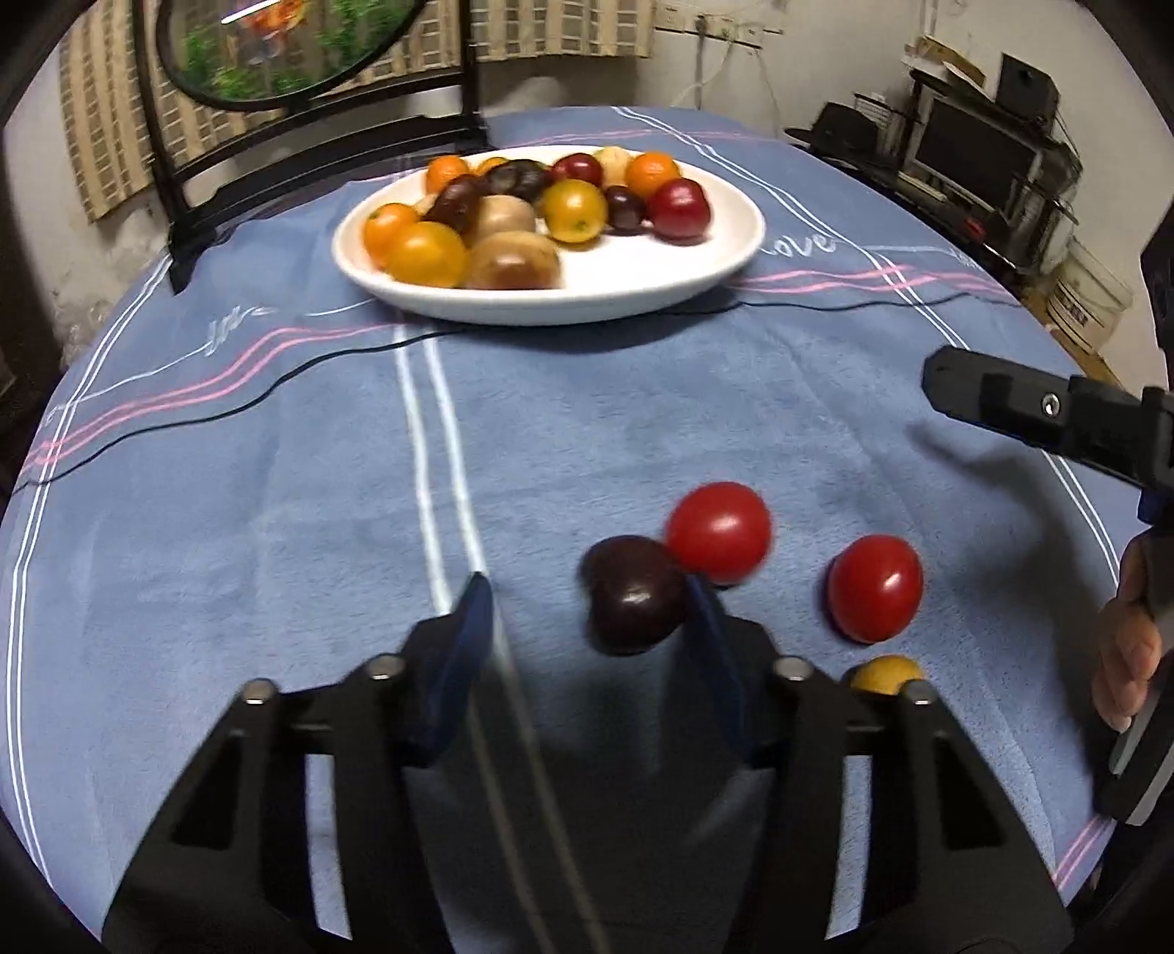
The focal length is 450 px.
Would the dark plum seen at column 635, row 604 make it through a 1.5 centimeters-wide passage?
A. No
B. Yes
A
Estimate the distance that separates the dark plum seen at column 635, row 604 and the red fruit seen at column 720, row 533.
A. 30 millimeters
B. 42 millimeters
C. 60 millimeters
A
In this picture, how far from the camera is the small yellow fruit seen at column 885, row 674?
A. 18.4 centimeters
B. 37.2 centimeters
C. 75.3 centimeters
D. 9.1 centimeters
D
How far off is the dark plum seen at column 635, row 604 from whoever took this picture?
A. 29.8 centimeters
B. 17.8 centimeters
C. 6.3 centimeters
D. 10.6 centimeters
D
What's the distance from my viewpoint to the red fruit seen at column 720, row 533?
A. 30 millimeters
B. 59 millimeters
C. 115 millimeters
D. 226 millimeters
C
